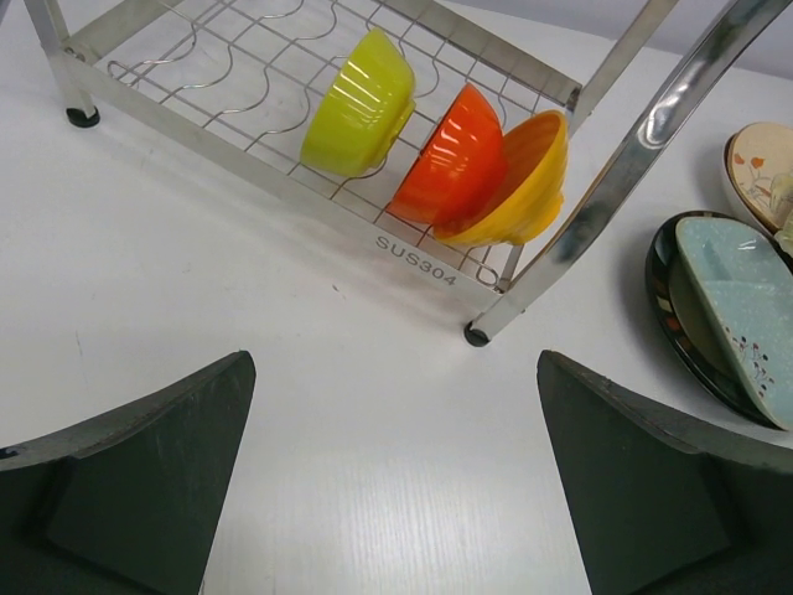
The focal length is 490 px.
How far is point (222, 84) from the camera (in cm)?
45.4
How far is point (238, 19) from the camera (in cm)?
49.4
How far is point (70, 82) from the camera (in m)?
0.366
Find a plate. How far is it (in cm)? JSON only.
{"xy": [675, 304], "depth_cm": 45.6}
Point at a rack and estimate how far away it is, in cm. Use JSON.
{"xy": [229, 77], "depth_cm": 46.1}
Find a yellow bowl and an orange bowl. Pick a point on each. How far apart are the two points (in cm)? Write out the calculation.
Yellow bowl: pixel (367, 105), depth ~ 33.7 cm
Orange bowl: pixel (455, 174), depth ~ 34.3 cm
Difference across the image ~ 7.7 cm
Depth difference = 34.3 - 33.7 = 0.6 cm
Distance = sqrt(difference across the image**2 + depth difference**2) = sqrt(7.7**2 + 0.6**2) = 7.7 cm
